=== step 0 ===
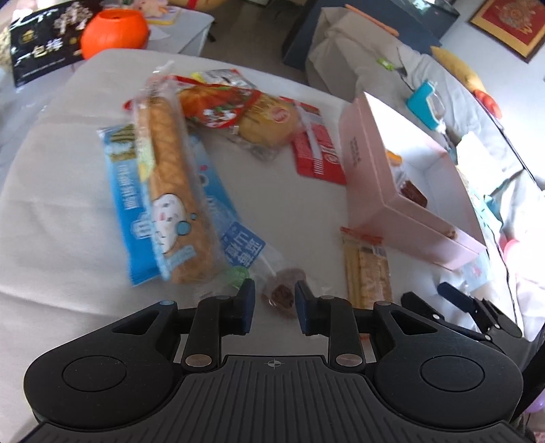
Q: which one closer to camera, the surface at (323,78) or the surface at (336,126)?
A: surface at (336,126)
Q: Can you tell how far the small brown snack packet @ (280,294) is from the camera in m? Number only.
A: 0.174
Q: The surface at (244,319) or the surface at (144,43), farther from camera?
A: surface at (144,43)
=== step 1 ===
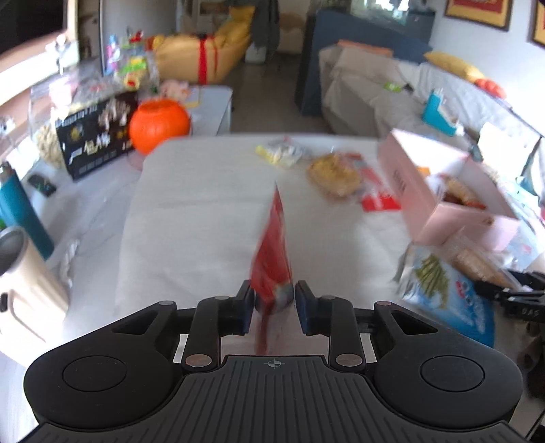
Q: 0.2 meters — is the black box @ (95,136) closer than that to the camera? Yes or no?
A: no
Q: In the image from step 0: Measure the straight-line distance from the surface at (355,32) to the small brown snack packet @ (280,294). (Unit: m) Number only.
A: 1.678
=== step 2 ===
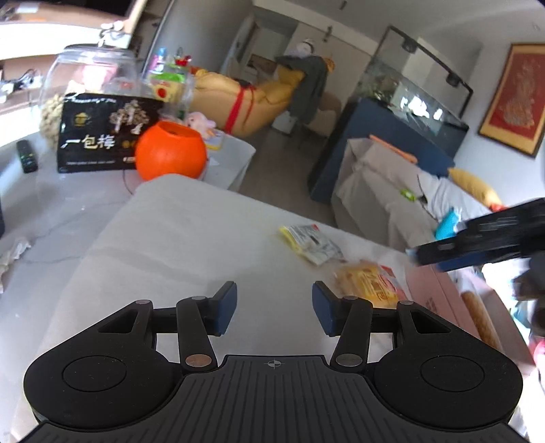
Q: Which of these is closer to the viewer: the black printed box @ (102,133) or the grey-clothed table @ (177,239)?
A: grey-clothed table
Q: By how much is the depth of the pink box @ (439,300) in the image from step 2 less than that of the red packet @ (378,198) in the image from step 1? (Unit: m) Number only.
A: 0.074
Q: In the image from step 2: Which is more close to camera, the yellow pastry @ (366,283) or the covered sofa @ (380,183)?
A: yellow pastry
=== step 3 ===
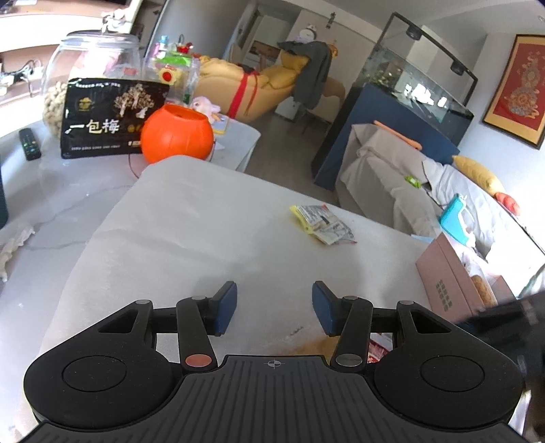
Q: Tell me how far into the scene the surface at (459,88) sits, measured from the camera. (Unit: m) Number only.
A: 1.634
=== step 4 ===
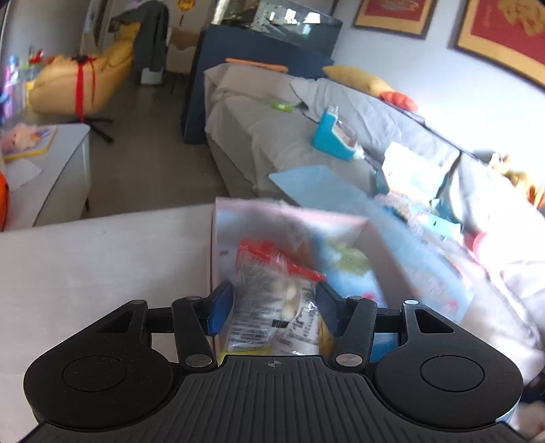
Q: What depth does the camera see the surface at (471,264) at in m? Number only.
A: 0.598
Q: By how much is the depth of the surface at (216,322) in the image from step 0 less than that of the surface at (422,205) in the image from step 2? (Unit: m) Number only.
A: 1.423
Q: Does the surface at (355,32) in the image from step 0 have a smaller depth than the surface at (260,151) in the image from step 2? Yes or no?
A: yes
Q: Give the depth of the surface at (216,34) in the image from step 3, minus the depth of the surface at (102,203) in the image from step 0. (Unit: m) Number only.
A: 3.167
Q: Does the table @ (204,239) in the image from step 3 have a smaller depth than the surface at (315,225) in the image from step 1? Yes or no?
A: yes
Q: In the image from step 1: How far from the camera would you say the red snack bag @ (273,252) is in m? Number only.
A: 0.154
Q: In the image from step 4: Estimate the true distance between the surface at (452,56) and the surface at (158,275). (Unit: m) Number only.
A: 1.560
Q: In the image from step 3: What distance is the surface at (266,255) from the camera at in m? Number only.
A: 0.230
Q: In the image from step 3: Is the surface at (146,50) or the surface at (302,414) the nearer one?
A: surface at (302,414)
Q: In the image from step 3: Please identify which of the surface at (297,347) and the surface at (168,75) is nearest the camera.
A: surface at (297,347)
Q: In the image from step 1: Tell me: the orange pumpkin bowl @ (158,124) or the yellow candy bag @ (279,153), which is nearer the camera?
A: yellow candy bag
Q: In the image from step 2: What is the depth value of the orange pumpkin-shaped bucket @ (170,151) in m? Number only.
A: 0.427
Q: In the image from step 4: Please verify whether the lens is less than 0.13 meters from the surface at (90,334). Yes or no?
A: yes
